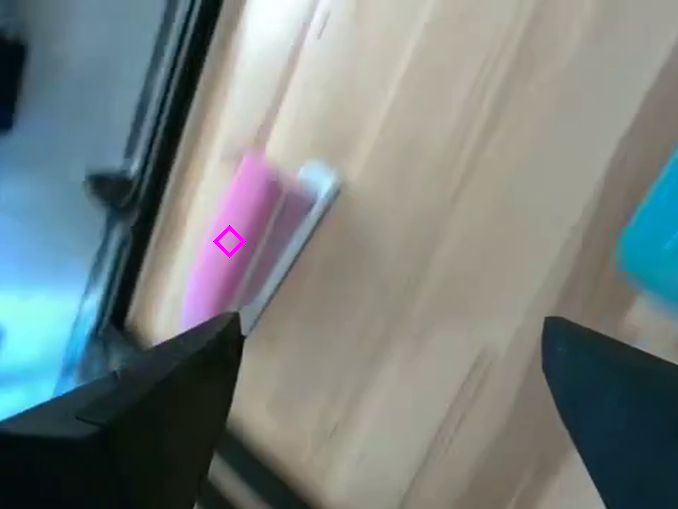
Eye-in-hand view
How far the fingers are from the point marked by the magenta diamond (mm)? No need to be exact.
197 millimetres.
